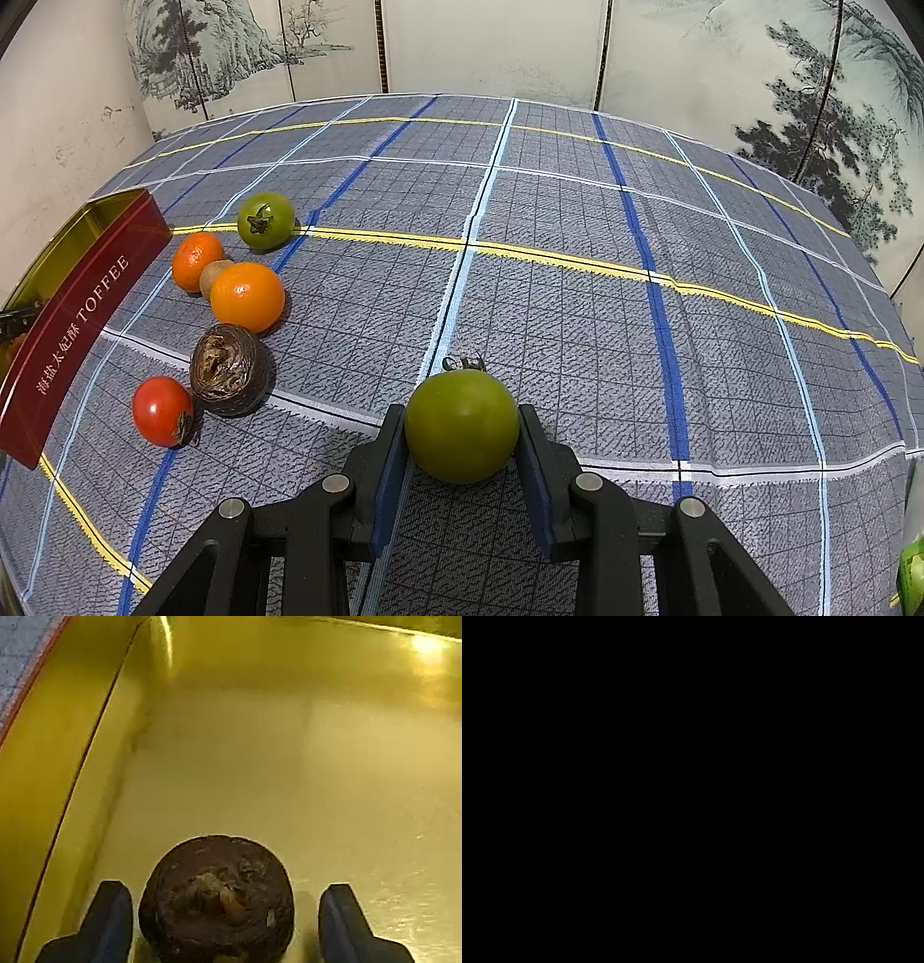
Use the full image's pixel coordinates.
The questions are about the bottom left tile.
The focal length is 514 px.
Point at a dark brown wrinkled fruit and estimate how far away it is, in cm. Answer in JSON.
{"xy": [215, 921], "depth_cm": 11.9}
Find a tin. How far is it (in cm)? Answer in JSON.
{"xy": [85, 661], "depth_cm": 15.6}
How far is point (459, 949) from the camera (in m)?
0.13
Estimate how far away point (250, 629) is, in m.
0.20
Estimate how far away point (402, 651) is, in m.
0.19
